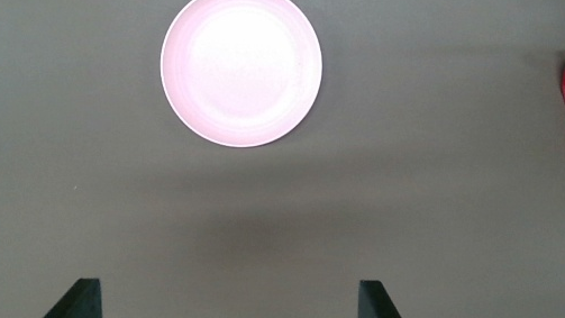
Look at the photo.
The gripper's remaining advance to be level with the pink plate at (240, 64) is 15 inches.
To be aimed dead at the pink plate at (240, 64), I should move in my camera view up.
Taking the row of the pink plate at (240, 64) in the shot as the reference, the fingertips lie below it.
